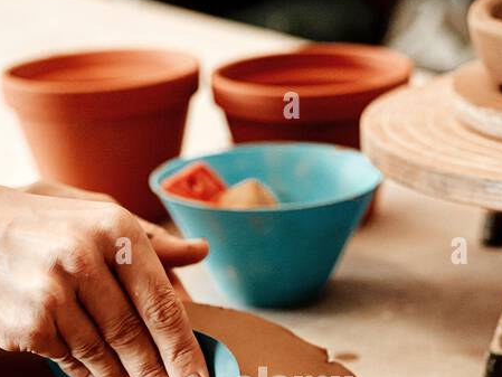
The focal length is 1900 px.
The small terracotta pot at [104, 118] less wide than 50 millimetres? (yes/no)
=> no
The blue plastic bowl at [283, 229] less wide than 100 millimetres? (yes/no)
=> no
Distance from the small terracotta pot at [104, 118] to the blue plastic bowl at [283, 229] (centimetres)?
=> 21.4
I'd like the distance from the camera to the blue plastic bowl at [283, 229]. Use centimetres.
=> 127.9
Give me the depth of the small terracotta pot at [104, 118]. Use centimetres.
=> 141.3
